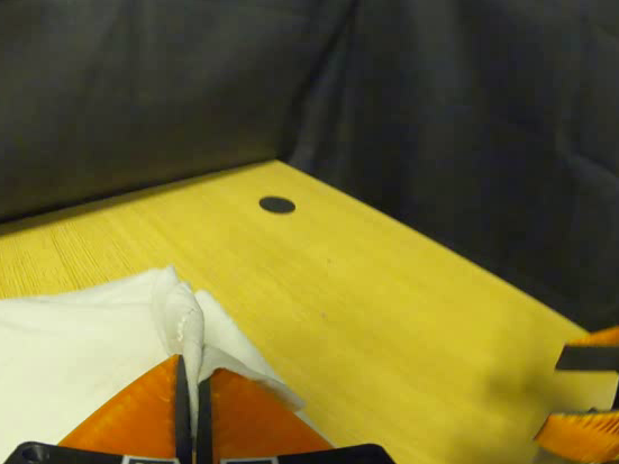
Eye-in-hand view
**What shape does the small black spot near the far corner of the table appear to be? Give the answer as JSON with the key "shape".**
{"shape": "oval"}

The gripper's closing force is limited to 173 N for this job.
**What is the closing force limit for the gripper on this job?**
The closing force limit is 173 N.

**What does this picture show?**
A gripper with orange and black fingers pinches a piece of white fabric on a yellowish wooden table, with dark cloth hanging behind it.

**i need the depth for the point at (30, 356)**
189 mm

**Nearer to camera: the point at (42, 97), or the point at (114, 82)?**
the point at (42, 97)

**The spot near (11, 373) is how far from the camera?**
171 mm

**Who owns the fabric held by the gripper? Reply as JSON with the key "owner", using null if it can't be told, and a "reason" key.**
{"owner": null, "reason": "The photo can't show who owns it."}

